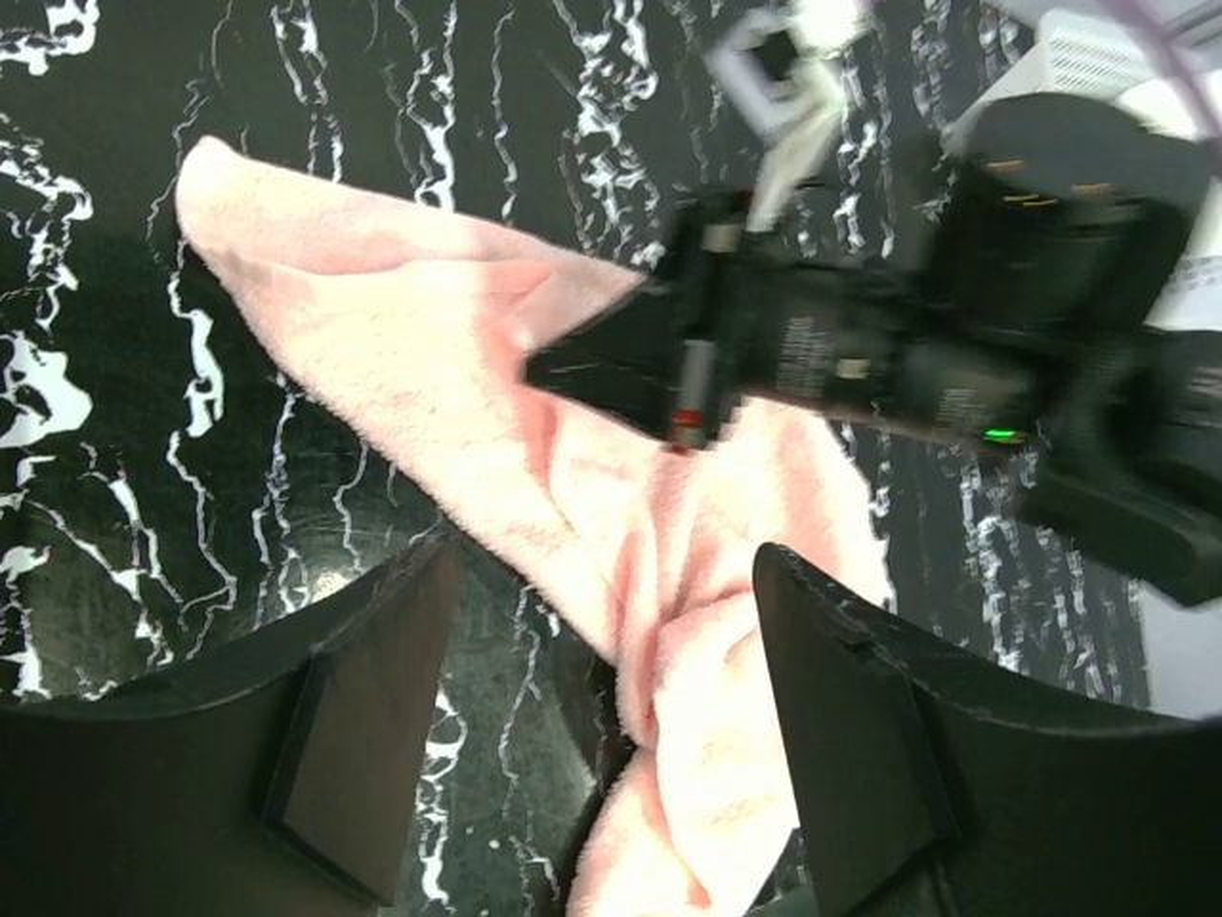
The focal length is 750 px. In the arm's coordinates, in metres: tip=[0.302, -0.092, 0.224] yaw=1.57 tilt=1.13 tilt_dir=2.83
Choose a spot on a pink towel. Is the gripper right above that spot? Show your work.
Pink towel: at (405, 310)
Going straight down, the gripper lands at: (341, 578)
Error right in the image: about 0.015 m
Error up in the image: about 0.122 m
Image right, in the arm's axes = (cos(yaw), sin(yaw)) = (cos(1.57), sin(1.57)) = (0.001, 1.000)
Image up, in the arm's axes = (-sin(yaw), cos(yaw)) = (-1.000, 0.001)
Move = error right * image right + error up * image up = 0.015 * (0.001, 1.000) + 0.122 * (-1.000, 0.001) = (-0.122, 0.015) m
Target = tip + move = (0.302, -0.092) + (-0.122, 0.015) = (0.180, -0.077) m
Length of the move = sqrt((-0.122)^2 + 0.015^2) = 0.123 m
Lined up (within 0.02 m)? 0.123 >= 0.02, so no
